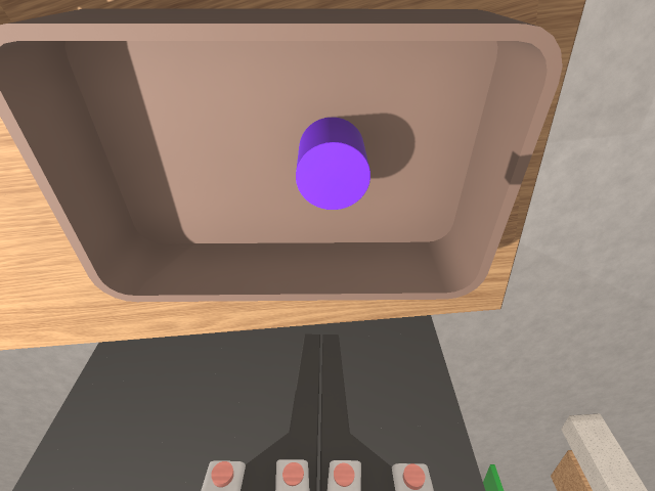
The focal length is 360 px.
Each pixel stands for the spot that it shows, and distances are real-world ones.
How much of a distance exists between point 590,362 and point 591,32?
1677mm

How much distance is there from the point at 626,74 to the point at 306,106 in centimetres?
125.4

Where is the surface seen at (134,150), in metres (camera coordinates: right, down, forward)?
(-0.139, -0.068, 0.261)

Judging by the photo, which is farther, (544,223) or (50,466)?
(544,223)

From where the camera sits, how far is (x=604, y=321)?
5.653 feet

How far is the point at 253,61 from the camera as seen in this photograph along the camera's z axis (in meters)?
0.226

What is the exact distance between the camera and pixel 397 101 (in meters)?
0.242

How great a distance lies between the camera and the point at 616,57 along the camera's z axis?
3.341ft

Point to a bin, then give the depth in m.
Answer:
(231,122), 0.249 m

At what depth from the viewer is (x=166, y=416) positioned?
2.163 ft

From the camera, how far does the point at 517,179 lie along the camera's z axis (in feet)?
0.690

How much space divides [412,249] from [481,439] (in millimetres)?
2711

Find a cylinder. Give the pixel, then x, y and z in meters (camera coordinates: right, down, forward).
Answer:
(332,164), at (0.003, -0.050, 0.221)

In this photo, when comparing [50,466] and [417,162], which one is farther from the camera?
[50,466]

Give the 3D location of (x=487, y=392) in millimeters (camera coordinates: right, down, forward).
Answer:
(927, 850, 2097)

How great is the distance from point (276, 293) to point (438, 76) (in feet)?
0.602

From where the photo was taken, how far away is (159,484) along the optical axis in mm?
572

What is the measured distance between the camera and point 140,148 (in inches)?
10.24

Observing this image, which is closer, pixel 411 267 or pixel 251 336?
pixel 411 267
